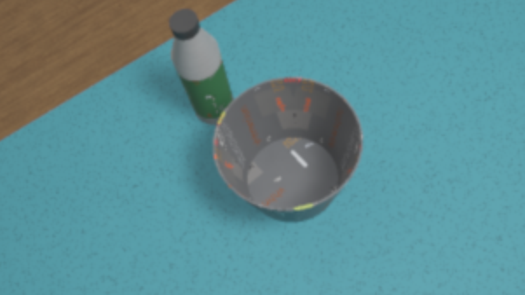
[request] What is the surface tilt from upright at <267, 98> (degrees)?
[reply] 12
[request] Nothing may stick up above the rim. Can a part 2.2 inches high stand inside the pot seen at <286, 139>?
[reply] yes
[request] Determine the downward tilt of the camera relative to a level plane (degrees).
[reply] 63
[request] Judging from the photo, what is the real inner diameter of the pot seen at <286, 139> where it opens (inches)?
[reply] 5.8
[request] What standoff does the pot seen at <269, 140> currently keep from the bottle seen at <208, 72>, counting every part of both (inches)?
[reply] 1.7
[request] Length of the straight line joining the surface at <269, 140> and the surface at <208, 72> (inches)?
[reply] 4.7
